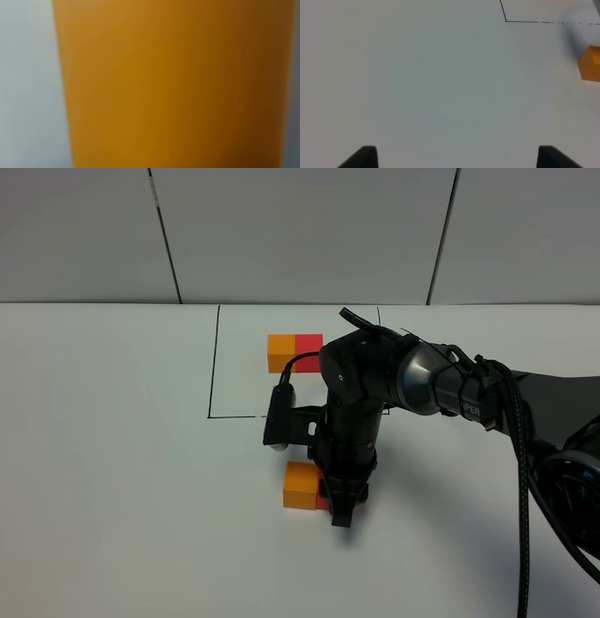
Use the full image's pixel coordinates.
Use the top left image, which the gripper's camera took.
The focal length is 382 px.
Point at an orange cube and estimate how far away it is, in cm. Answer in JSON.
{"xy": [173, 73], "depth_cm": 8.0}
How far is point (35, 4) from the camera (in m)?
0.12
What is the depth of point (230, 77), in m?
0.08
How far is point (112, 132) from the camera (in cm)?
8.5
